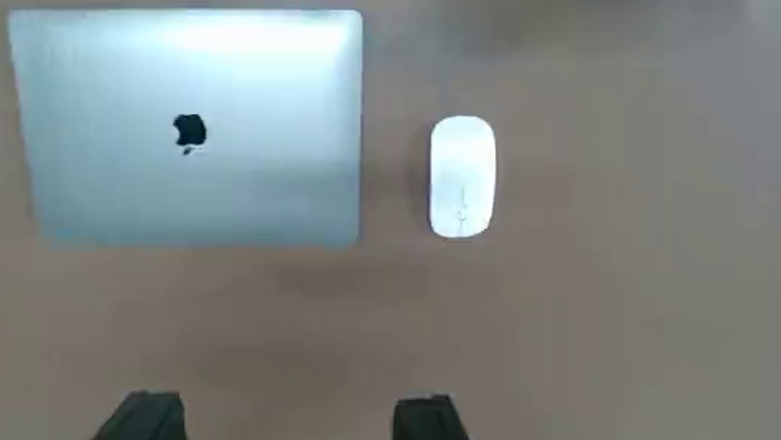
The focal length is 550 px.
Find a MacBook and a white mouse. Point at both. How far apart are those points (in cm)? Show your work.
MacBook: pixel (189, 123), depth ≈ 49.3 cm
White mouse: pixel (463, 176), depth ≈ 50.2 cm
Difference in the image plane ≈ 25.1 cm
Depth difference = 50.2 - 49.3 = 0.9 cm
Total distance = √(difference in the image plane² + depth difference²) = √(25.1² + 0.9²) = 25.1 cm
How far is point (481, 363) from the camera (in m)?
0.565
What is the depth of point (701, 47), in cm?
48.5
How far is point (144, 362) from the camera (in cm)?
56.3
